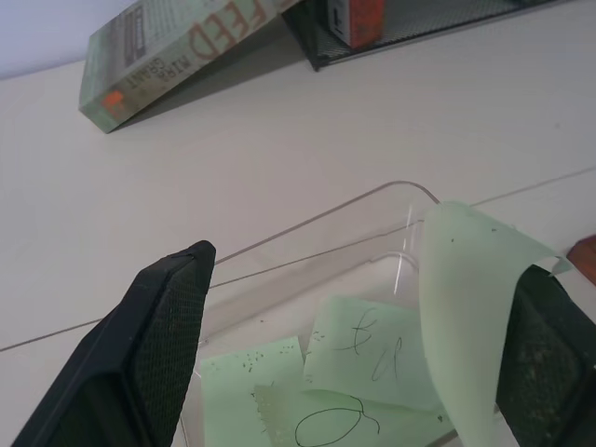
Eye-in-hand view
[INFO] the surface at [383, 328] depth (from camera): 19cm
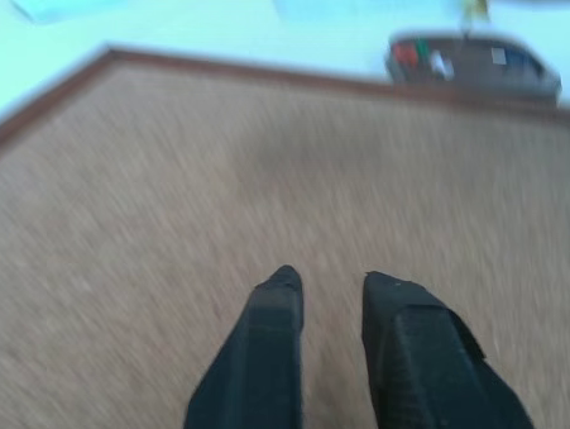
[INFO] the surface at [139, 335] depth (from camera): 14cm
